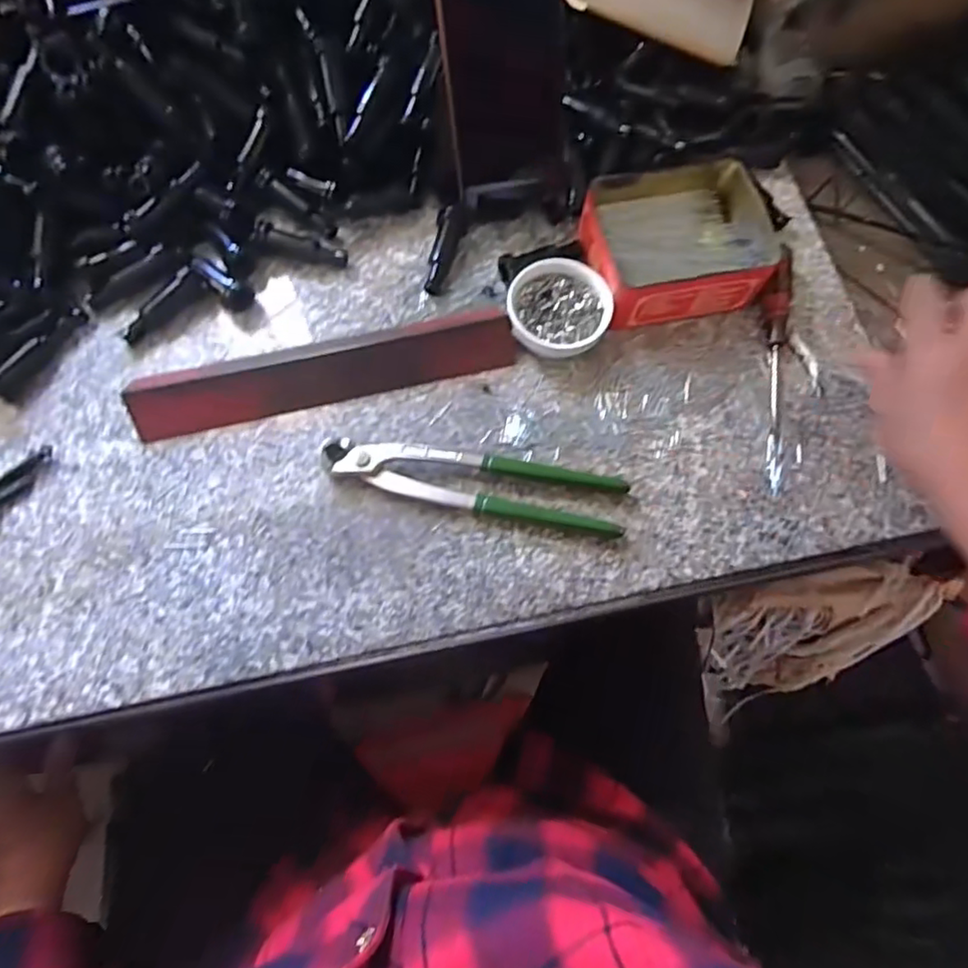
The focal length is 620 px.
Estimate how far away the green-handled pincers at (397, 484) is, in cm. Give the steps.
Edge pixels: (325, 468), (620, 525)
Physical size across the view ≈ 19.7 cm
Apparent size = sqrt((620 - 325)^2 + (525 - 468)^2) = 300 px
Depth = focal length * physical size / apparent size = 620 * 19.7 / 300 = 40.7 cm
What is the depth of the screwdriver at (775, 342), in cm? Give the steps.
Edge pixels: (784, 245), (770, 491)
Physical size across the view ≈ 17.8 cm
Apparent size = sqrt((784 - 770)^2 + (491 - 245)^2) = 246 px
Depth = focal length * physical size / apparent size = 620 * 17.8 / 246 = 44.9 cm
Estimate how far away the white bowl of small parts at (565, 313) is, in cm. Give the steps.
Edge pixels: (505, 307), (614, 307)
Physical size across the view ≈ 7.9 cm
Apparent size = 614 - 505 = 109 px
Depth = focal length * physical size / apparent size = 620 * 7.9 / 109 = 44.9 cm
